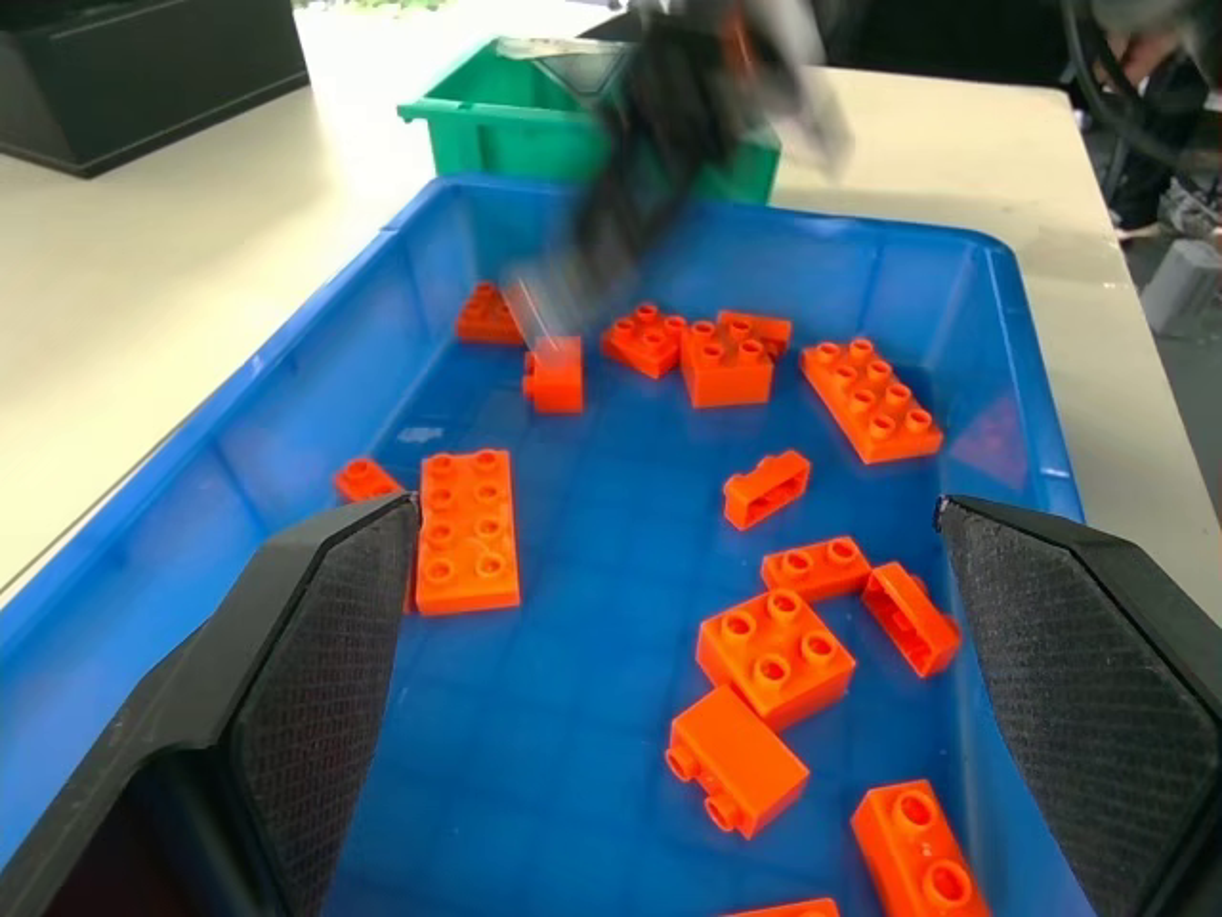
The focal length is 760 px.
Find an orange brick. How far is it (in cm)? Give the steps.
Location: (905, 839)
Edges: (872, 877), (956, 840)
Span in pixels = √((956 - 872)² + (877 - 840)²) = 92 px
True span ≈ 2.1 cm
Distance = focal length · true span / span in pixels = 760 · 2.1 / 92 = 17.3 cm
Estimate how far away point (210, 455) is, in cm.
20.0
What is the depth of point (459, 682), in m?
0.210
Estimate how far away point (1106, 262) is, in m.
0.400
